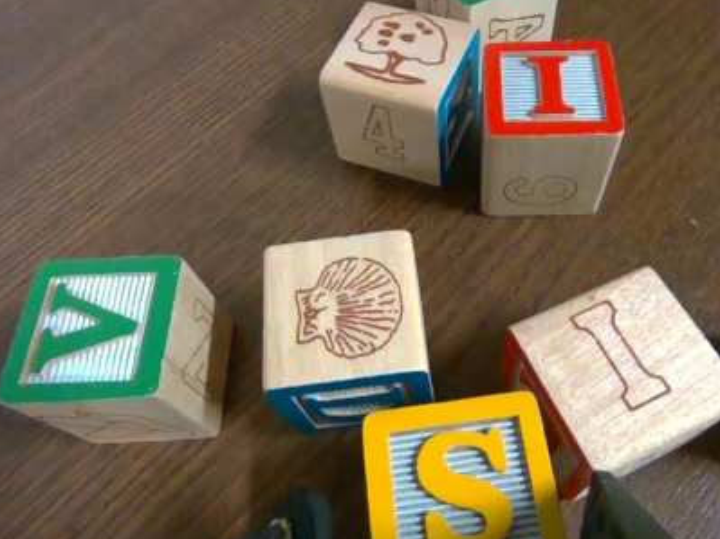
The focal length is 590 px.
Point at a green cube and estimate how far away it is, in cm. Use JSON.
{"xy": [110, 347], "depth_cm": 10.9}
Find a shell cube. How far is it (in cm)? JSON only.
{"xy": [345, 318], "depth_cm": 10.8}
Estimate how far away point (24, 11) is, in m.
0.20
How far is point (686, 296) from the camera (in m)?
0.14
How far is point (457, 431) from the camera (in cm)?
9.6
